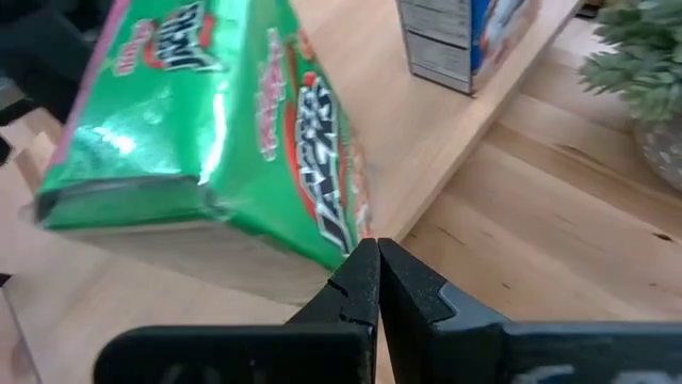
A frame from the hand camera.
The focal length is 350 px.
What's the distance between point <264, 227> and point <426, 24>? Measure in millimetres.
I get 133 millimetres.

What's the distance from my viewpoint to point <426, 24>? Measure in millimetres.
It's 160 millimetres away.

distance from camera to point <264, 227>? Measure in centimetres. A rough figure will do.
Estimated at 7 centimetres.

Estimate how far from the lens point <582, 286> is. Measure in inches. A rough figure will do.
Looks like 7 inches.

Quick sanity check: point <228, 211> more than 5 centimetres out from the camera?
Yes.

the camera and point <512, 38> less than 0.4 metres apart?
Yes.

